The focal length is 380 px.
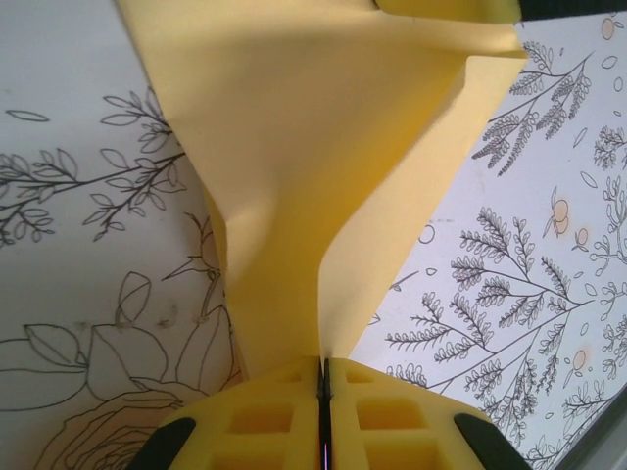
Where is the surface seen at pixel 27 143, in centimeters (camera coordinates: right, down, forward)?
(-5.1, -1.6, 6.7)

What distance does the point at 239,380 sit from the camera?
0.301 feet

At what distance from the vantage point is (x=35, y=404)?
7.2 centimetres

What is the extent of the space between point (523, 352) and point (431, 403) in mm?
100

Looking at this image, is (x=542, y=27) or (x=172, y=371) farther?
(x=542, y=27)

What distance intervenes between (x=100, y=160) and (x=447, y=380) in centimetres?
11.8

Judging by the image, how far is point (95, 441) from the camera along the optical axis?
0.255ft

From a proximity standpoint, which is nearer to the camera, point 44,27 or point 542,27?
point 44,27

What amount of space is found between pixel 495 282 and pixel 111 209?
12.0 cm

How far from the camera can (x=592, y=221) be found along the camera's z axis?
15.8 cm

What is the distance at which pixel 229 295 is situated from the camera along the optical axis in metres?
0.087

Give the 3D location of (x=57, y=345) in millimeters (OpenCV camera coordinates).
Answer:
(-50, 21, 73)

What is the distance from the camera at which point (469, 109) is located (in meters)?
0.115

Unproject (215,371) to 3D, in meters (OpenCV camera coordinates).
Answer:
(-0.024, 0.032, 0.088)

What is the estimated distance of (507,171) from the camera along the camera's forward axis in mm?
129

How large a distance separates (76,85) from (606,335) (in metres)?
0.220

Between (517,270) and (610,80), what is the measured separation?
8.9 cm

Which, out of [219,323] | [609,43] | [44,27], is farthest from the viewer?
[609,43]

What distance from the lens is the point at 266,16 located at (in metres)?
0.084

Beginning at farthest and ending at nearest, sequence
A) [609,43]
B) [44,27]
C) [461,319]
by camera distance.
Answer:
[609,43]
[461,319]
[44,27]

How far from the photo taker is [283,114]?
0.289 ft

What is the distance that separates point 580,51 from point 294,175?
12.8 cm

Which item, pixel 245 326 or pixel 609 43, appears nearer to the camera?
pixel 245 326
